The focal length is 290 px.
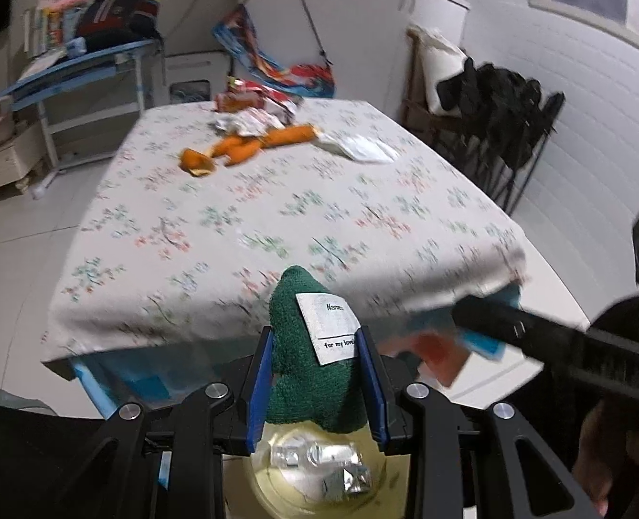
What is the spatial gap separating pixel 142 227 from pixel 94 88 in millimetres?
1465

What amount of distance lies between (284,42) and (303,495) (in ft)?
4.895

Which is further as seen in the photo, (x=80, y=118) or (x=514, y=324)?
(x=80, y=118)

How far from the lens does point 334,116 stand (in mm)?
499

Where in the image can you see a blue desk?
[90,60]

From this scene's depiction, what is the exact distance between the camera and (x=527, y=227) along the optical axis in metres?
1.066

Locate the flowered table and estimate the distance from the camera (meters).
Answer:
(266, 217), 0.259 meters

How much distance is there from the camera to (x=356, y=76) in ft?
4.039

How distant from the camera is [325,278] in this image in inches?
8.49

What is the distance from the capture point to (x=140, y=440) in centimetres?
5.2

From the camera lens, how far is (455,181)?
0.363 m

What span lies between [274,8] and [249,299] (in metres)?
1.296

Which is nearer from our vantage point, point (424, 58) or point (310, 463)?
point (310, 463)

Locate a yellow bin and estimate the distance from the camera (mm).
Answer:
(328,509), 324 mm

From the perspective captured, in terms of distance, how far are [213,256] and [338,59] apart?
132.7 centimetres

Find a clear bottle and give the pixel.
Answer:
(309, 453)

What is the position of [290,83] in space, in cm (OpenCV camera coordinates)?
(-12.3, -77.4, 113.0)

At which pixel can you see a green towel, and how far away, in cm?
[300, 380], 10.0 cm

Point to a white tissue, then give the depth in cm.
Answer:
(357, 148), 36.7 cm

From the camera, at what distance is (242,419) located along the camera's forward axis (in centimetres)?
6.9

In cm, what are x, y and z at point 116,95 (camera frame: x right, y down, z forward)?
(-99.7, -81.2, 102.7)

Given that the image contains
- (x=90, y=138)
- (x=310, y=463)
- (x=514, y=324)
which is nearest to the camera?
(x=514, y=324)

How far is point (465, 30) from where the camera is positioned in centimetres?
109.3
